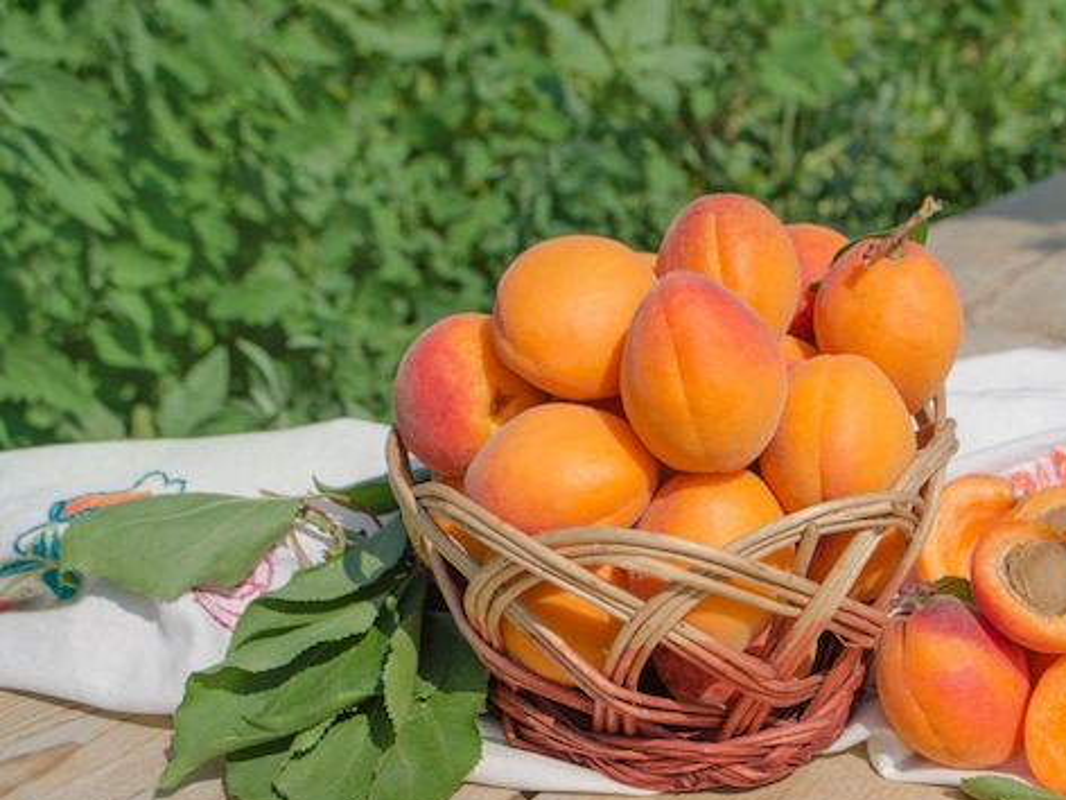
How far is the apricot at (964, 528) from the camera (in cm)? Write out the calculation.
Edges: (991, 475), (926, 583)
Actual span ≈ 4.4 cm
Span in pixels = sqrt((991 - 926)^2 + (583 - 475)^2) = 126 px
Focal length ≈ 2260 px
Depth = focal length * actual span / span in pixels = 2260 * 4.4 / 126 = 78.9 cm
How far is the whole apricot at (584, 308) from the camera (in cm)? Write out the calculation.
Edges: (595, 235), (544, 392)
Actual span ≈ 5.0 cm
Span in pixels = sqrt((595 - 544)^2 + (392 - 235)^2) = 165 px
Depth = focal length * actual span / span in pixels = 2260 * 5.0 / 165 = 68.5 cm
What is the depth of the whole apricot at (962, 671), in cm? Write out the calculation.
Edges: (952, 596), (952, 768)
Actual span ≈ 5.4 cm
Span in pixels = 768 - 596 = 172 px
Depth = focal length * actual span / span in pixels = 2260 * 5.4 / 172 = 71.0 cm
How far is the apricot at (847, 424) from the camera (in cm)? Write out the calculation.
Edges: (760, 456), (915, 454)
Actual span ≈ 4.7 cm
Span in pixels = sqrt((915 - 760)^2 + (456 - 454)^2) = 155 px
Depth = focal length * actual span / span in pixels = 2260 * 4.7 / 155 = 68.5 cm
